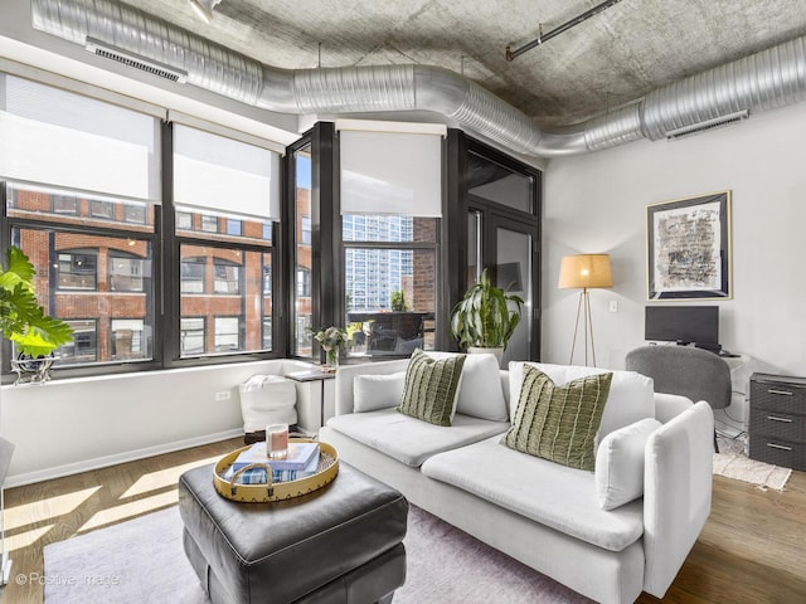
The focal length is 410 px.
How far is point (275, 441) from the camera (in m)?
1.773
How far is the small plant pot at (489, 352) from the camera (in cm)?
372.7
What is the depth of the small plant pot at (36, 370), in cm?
289.3
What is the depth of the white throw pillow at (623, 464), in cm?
154.2
